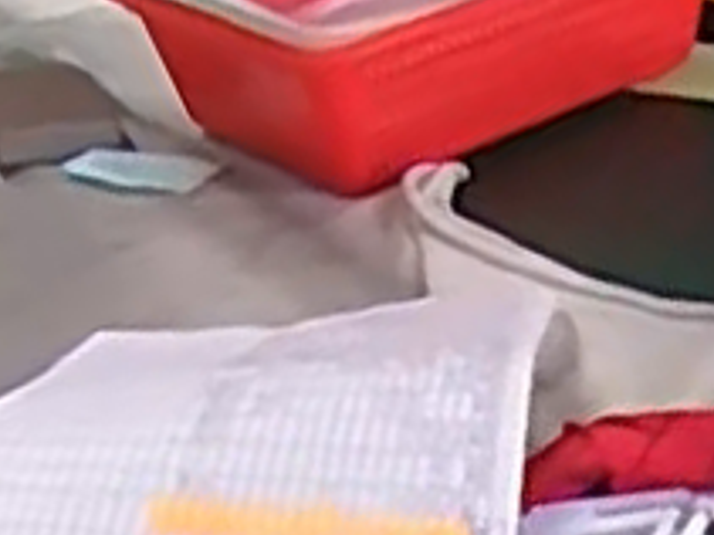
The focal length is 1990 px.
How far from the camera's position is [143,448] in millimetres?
713

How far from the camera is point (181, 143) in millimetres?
1076

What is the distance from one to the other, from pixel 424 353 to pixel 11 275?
0.881ft

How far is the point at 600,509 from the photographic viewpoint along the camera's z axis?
27.82 inches

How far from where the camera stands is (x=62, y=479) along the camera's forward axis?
0.71m

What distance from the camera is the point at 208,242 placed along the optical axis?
97.8cm

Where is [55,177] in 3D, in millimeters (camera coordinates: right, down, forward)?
(-157, -47, 1057)

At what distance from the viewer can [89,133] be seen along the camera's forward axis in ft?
3.53

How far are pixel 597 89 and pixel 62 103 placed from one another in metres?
0.29

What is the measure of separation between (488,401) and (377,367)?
0.163 feet

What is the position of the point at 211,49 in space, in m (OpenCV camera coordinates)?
(-0.073, -0.110, 1.013)

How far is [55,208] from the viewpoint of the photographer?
1034 millimetres

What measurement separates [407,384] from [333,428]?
38 millimetres

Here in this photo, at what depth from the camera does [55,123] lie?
1073mm

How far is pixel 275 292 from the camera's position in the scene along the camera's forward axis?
91.0cm

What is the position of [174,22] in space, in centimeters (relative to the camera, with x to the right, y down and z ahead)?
(-9.0, -12.2, 99.4)
